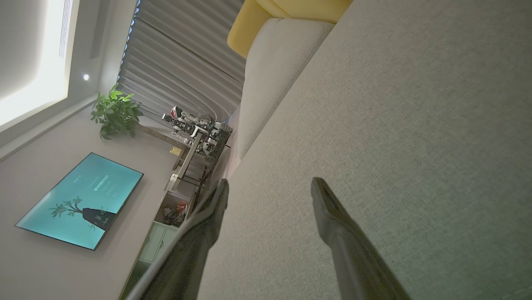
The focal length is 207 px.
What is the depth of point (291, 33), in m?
0.857
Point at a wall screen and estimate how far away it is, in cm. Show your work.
Pixel: (81, 200)
Edges: (54, 238), (109, 160)
Size in pixels = sqrt((109 - 54)**2 + (238 - 160)**2) = 95 px
Actual size ~ 108.1 cm
Depth = focal length * actual size / size in pixels = 207 * 108.1 / 95 = 235.5 cm
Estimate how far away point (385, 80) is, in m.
0.202
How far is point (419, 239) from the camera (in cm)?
13.2
